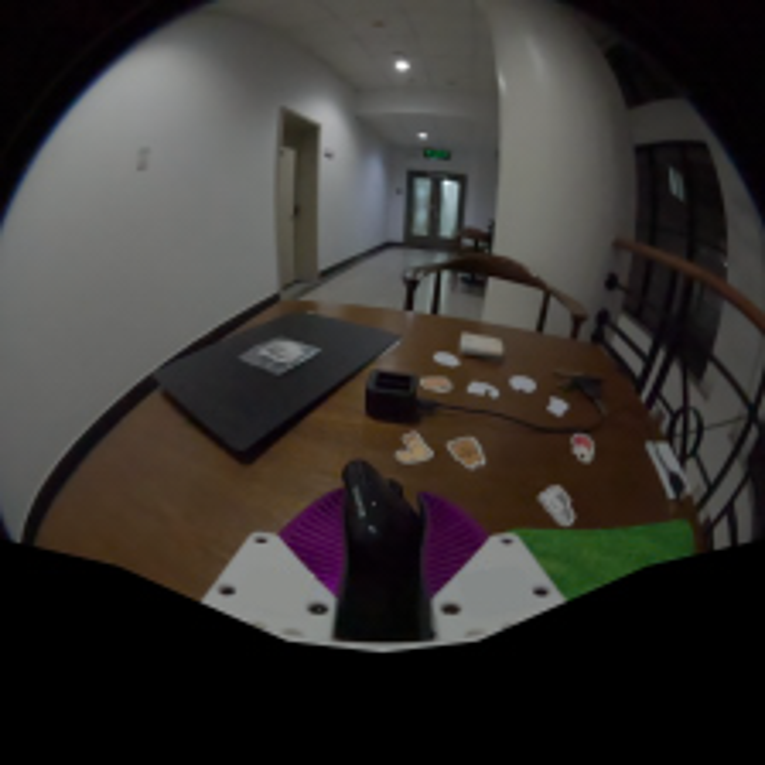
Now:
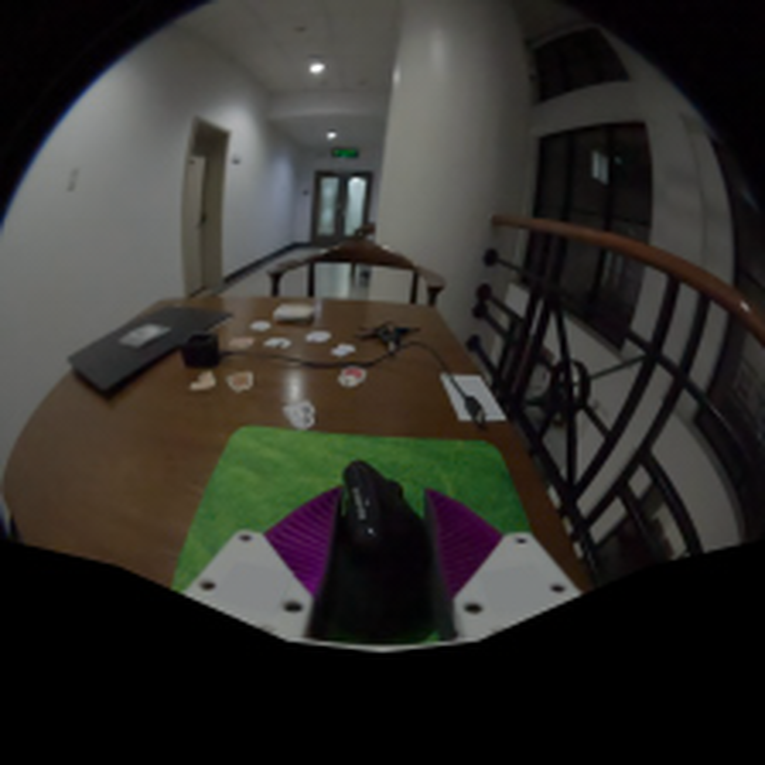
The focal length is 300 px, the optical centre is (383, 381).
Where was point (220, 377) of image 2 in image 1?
[436, 443]
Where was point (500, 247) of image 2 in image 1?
[620, 272]
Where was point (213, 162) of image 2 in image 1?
[304, 154]
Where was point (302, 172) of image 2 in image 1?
[394, 170]
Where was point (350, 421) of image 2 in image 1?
[603, 511]
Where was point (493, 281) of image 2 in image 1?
[611, 306]
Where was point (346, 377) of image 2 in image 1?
[578, 448]
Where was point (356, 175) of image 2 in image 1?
[449, 178]
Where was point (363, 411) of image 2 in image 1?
[609, 496]
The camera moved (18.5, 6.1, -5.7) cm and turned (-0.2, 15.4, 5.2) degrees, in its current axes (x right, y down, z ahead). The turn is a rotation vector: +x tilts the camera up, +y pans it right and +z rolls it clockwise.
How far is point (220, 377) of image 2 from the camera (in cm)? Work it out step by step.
Match in image 1: (436, 443)
Lens distortion: too large to triangulate
Depth by eye ~ 33.8 cm
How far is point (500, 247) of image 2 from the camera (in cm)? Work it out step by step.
Match in image 1: (620, 272)
Lens distortion: too large to triangulate
Depth by eye ~ 134.6 cm
